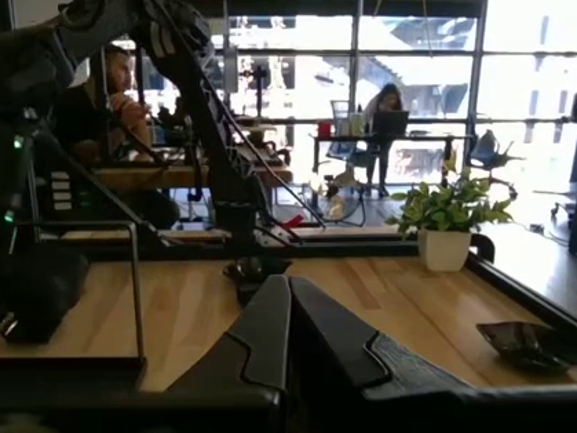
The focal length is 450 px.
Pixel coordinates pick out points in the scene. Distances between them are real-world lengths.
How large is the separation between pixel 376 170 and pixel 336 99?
803mm

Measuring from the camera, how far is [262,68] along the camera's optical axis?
4376mm

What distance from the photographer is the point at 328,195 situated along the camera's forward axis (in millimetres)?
4060

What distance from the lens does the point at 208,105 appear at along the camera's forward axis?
603 millimetres

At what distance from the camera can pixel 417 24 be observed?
4.419m

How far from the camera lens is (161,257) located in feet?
2.480

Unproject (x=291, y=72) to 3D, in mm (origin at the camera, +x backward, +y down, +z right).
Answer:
(-4397, -1400, 19)

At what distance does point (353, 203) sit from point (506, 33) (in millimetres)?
2248

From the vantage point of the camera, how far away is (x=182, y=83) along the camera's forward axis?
57.5 centimetres

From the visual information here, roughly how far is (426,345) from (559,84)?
193.66 inches

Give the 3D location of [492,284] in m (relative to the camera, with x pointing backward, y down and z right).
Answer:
(-0.677, 0.100, 0.298)

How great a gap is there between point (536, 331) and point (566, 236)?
12.699 feet

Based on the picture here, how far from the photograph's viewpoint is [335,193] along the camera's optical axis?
13.293 feet

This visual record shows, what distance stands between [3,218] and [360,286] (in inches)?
18.91

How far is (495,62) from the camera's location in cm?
449.5

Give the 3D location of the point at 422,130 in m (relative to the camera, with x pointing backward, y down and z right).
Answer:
(-4.483, -0.838, 1.292)

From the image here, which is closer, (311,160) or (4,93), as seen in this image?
(4,93)

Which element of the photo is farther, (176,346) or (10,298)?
(176,346)

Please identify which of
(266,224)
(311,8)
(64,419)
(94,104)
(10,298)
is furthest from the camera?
(311,8)

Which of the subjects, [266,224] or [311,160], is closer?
[266,224]

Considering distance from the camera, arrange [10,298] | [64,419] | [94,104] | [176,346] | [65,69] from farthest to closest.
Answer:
[94,104] → [176,346] → [65,69] → [10,298] → [64,419]

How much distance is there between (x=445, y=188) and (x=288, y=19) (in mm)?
4069

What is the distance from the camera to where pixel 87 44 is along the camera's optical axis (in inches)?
15.95
